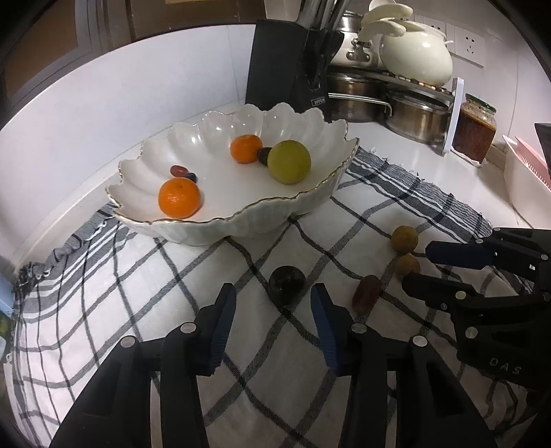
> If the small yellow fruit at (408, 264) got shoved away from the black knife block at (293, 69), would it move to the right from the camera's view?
Yes.
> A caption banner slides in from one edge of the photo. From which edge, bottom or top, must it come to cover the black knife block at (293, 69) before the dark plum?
Top.
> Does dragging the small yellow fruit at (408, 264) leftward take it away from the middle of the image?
No.
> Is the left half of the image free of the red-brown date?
Yes.
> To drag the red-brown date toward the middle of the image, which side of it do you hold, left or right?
Left.
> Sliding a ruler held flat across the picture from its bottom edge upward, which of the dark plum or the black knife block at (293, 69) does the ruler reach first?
The dark plum.
